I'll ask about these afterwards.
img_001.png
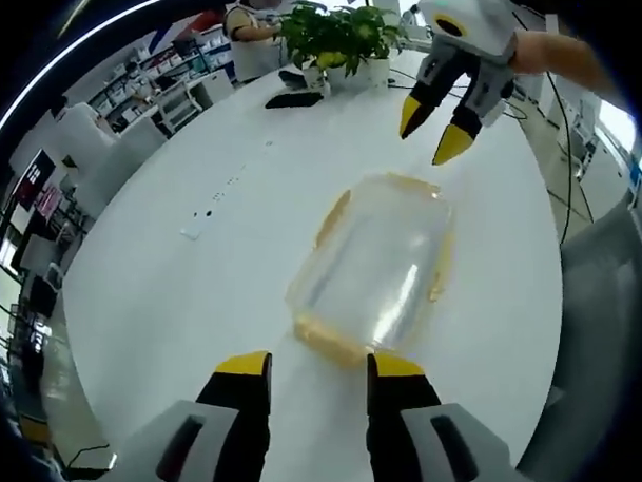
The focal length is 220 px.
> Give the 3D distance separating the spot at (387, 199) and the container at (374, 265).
105 mm
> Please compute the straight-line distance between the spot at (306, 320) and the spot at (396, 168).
271 mm
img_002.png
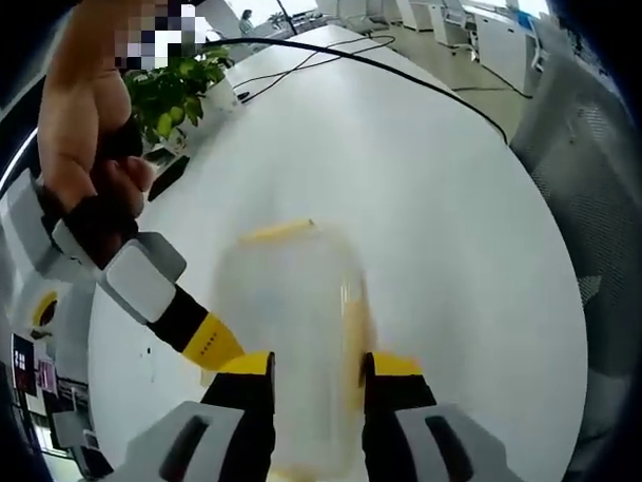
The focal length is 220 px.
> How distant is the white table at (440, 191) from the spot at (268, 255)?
198 mm
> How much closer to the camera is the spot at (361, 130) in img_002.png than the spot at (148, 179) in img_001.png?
225 mm
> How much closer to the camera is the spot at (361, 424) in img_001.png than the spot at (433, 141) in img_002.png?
78 mm
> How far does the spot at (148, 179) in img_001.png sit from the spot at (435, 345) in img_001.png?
782 mm
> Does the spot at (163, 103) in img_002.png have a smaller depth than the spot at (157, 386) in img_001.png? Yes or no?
No
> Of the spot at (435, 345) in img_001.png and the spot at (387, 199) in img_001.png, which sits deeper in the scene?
The spot at (387, 199) in img_001.png
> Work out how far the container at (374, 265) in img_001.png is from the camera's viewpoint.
251 mm
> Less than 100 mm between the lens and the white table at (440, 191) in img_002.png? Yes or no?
No
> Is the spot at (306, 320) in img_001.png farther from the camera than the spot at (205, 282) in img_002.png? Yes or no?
No
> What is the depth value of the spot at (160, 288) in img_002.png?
73 mm
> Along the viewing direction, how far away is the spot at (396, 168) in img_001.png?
338 mm
